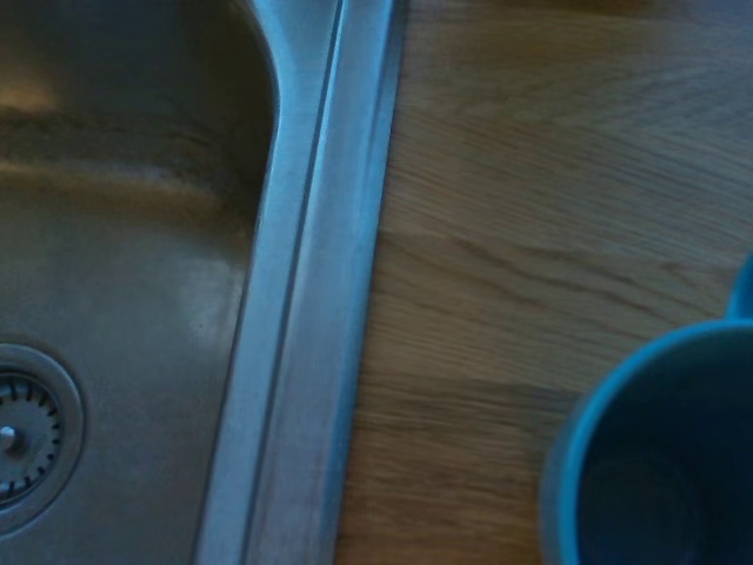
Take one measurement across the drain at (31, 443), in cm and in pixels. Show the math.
Actual span ≈ 6.6 cm
Endpoints: (31, 378), (31, 490)
Span in the image = 490 − 378 = 112 px
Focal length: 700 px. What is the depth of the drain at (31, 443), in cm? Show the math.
Distance from the camera = focal length × actual span ÷ span in the image = 700 × 6.6 ÷ 112 = 41.2 cm
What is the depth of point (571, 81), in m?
0.283
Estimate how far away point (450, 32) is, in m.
0.291
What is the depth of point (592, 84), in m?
0.283
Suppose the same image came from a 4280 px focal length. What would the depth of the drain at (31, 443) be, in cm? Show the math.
Distance from the camera = focal length × actual span ÷ span in the image = 4280 × 6.6 ÷ 112 = 252.2 cm
